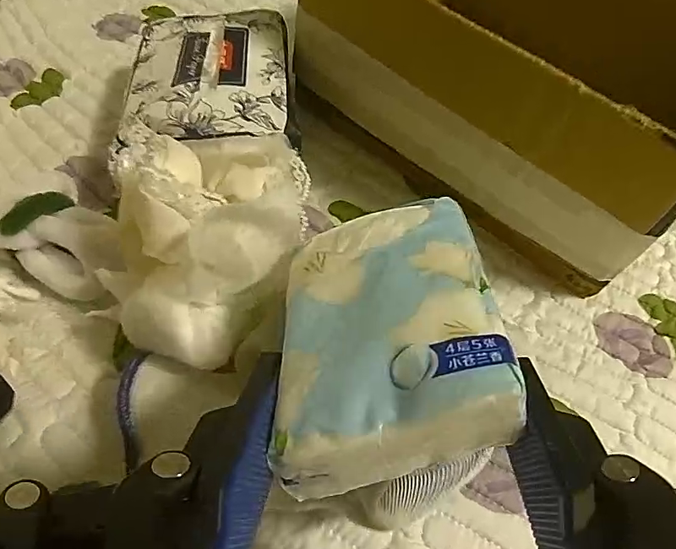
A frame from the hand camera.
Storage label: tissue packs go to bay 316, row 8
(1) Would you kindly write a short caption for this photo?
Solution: A gripper holds a light blue and cream pack above a white quilt with purple flowers.
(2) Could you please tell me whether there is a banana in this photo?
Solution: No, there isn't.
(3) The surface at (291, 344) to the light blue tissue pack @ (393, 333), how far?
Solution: 22 mm
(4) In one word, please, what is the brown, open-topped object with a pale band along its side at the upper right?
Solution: Box
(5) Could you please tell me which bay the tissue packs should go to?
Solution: Bay 316
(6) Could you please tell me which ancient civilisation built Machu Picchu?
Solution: The Inca
